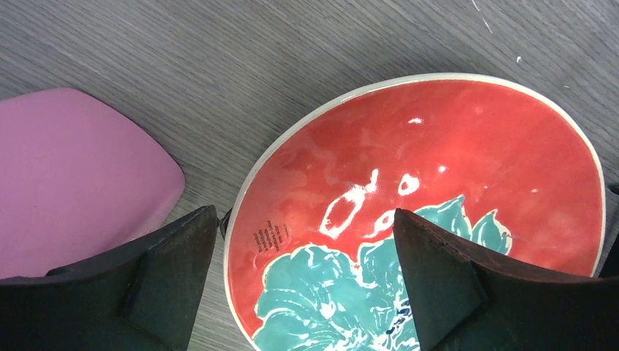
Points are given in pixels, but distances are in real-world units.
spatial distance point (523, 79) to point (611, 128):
7.1 cm
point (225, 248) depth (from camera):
16.5 cm
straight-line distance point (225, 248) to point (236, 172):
4.7 cm
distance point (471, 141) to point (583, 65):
8.9 cm
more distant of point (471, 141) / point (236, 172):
Point (236, 172)
